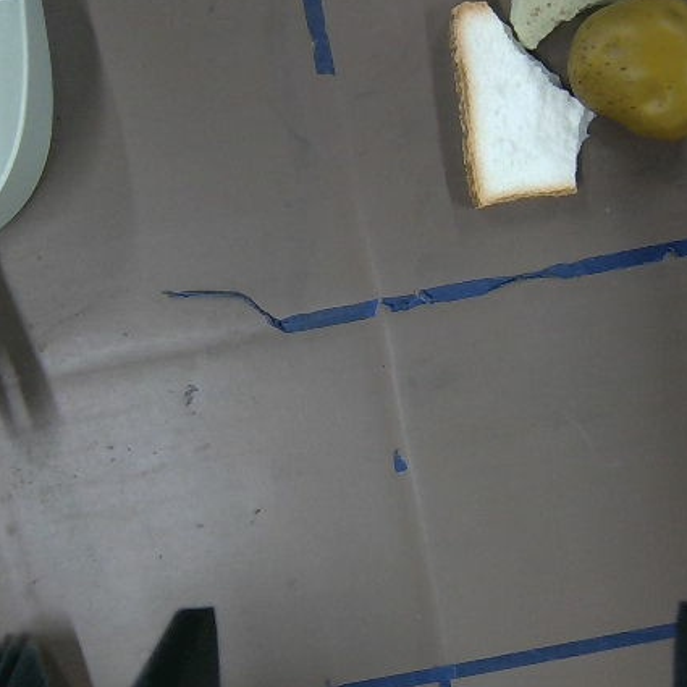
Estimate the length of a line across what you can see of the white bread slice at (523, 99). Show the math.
Actual size: about 6.0 cm
Opposite edges: (460, 106), (569, 94)
Size in pixels = sqrt((569 - 460)^2 + (106 - 94)^2) = 110 px
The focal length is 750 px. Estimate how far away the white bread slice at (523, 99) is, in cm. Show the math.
Distance from the camera = focal length * actual size / size in pixels = 750 * 6.0 / 110 = 40.9 cm
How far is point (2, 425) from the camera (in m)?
0.452
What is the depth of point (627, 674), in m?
0.482
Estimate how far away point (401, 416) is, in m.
0.454
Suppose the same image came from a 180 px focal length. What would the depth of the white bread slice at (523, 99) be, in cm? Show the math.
Distance from the camera = focal length * actual size / size in pixels = 180 * 6.0 / 110 = 9.8 cm
